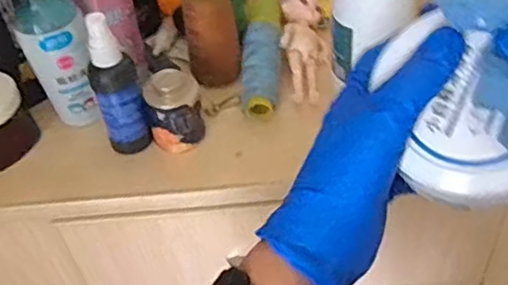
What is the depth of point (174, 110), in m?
0.508
